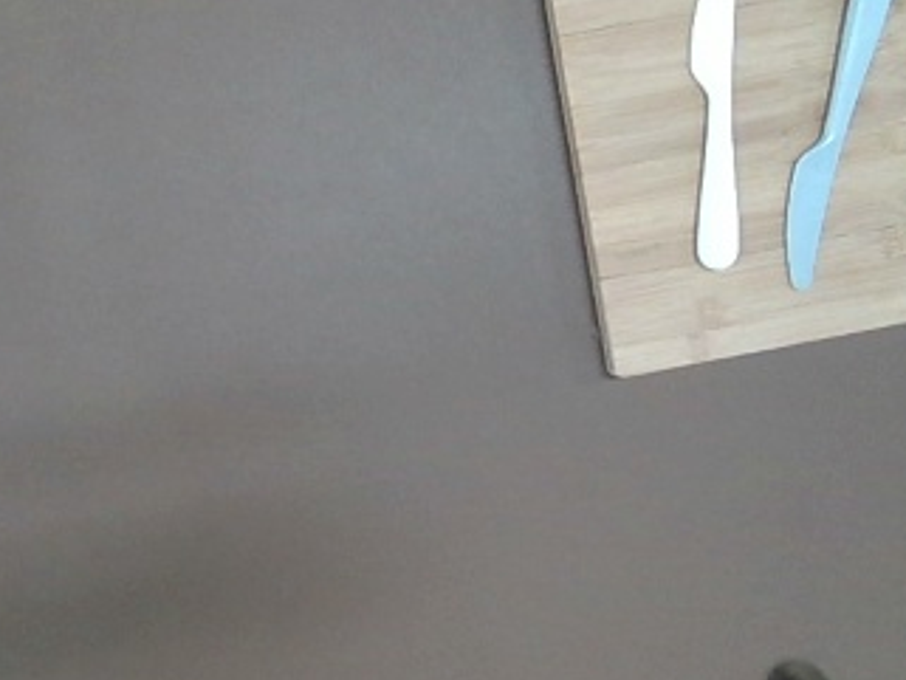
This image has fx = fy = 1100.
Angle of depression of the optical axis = 81 degrees
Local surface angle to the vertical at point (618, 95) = 90 degrees
